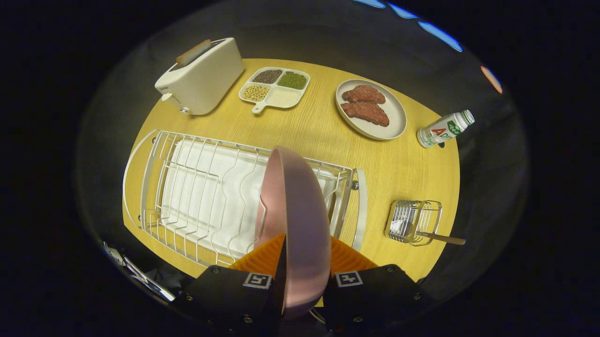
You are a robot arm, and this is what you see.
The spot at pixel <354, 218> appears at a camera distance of 11.3 in.
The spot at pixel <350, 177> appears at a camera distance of 8.6 in.
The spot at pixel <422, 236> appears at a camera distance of 8.4 in.
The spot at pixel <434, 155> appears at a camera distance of 13.4 in.
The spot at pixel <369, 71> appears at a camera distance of 14.2 in.
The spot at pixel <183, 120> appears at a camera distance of 11.9 in.
